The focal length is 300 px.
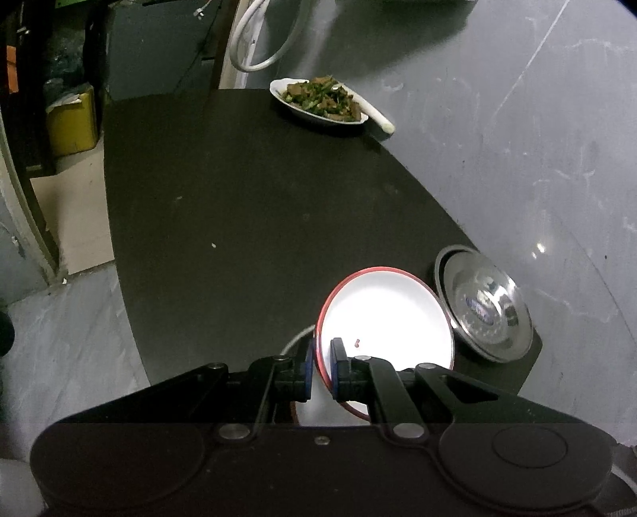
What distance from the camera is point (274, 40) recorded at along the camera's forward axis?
2.010ft

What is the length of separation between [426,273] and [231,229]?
0.796 feet

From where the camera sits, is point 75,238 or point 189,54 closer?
point 189,54

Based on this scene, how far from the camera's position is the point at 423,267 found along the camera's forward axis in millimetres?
372

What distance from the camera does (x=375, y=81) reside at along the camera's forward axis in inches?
19.87

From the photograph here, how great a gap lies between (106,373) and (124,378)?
0.072m

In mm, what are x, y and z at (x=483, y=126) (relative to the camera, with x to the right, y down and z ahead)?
(251, -228, 379)

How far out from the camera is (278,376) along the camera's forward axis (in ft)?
0.317

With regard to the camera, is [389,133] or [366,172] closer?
[366,172]

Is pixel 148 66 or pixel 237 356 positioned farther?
pixel 148 66

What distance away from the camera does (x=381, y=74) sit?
1.603ft

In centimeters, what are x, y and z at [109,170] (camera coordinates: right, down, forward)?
(-27.2, -12.8, 28.8)

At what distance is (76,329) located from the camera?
0.783 metres

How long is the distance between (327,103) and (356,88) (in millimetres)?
130

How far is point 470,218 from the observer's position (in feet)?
1.490

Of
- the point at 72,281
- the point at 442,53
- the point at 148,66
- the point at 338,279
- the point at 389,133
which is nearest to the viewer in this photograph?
the point at 338,279

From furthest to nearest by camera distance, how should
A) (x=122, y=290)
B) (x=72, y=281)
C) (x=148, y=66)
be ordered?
(x=72, y=281), (x=148, y=66), (x=122, y=290)

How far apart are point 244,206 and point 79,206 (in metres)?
1.290

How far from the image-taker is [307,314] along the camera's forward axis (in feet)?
0.911

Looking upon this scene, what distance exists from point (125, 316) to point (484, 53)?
1.237 m

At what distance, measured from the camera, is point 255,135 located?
421mm

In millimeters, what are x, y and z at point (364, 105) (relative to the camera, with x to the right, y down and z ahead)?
(79, -329, 524)

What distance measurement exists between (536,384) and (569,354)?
9.1 cm
